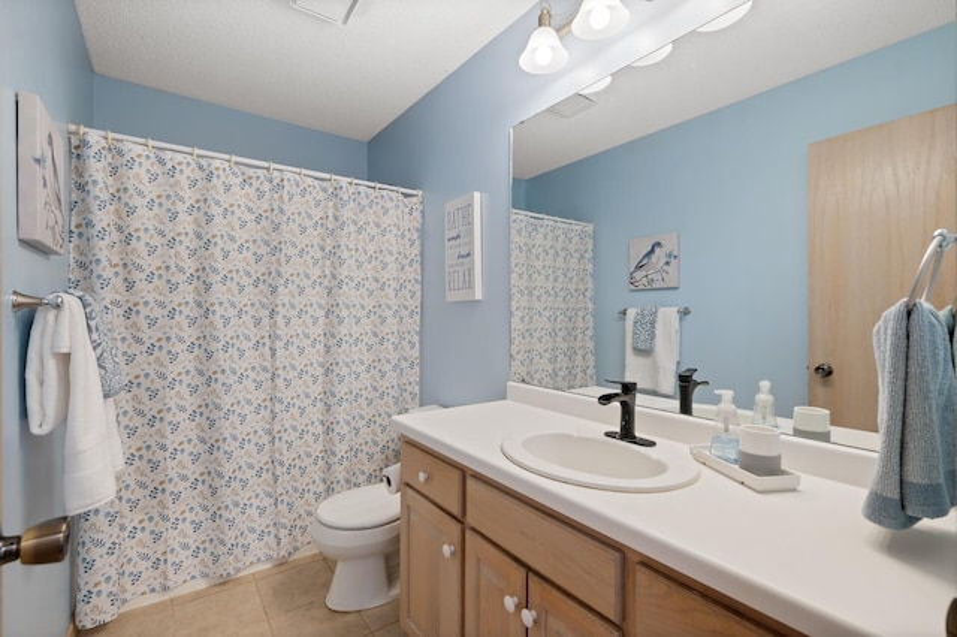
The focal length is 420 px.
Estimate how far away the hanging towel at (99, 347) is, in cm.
129.2
